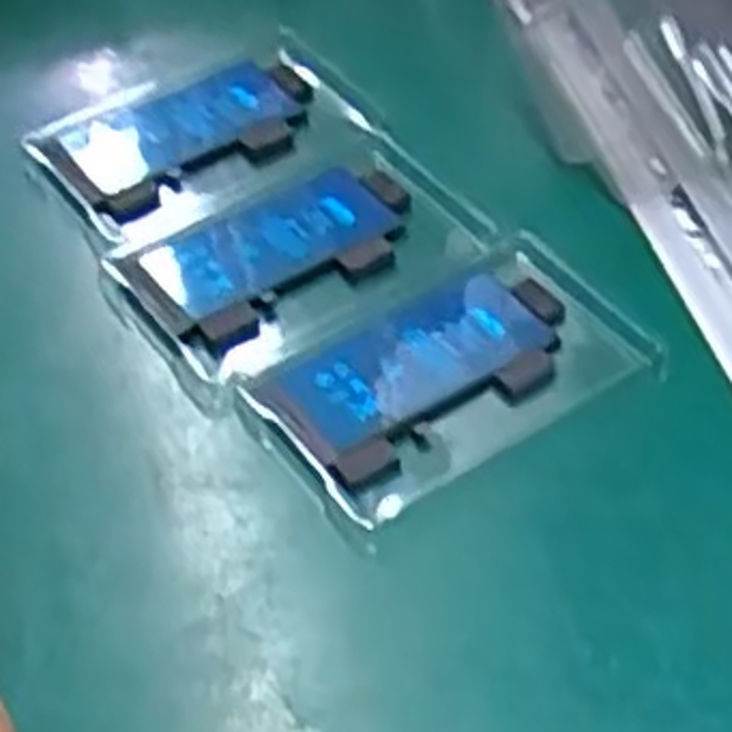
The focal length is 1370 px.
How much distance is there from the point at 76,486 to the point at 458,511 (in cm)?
12.4

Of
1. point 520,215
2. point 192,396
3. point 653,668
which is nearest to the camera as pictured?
point 653,668

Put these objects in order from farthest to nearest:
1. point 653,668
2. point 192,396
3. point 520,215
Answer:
point 520,215 → point 192,396 → point 653,668

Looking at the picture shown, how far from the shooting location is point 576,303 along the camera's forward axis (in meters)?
0.481

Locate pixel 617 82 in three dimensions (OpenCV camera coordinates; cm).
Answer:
(9.9, -11.1, 55.2)

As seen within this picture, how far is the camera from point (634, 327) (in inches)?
18.77

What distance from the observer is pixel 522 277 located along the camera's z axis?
0.492 m

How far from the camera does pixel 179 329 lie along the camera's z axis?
48.4cm

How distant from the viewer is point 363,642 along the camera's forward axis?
0.399 m

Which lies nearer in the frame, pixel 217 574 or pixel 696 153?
pixel 217 574

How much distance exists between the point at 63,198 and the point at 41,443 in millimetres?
121

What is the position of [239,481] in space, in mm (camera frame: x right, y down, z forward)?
(-40, 37, 438)

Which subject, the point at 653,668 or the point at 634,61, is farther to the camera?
the point at 634,61

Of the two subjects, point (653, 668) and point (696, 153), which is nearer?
point (653, 668)

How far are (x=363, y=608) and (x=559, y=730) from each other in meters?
0.070

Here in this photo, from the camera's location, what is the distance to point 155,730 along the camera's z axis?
0.385 meters

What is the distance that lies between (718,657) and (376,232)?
0.205m

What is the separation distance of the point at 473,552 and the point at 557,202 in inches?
6.50

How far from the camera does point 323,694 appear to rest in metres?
0.389

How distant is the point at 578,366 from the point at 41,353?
185 millimetres

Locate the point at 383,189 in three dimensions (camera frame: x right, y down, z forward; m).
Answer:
(0.007, -0.066, 0.529)

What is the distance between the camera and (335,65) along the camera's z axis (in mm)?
573

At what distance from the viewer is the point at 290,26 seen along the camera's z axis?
23.48 inches
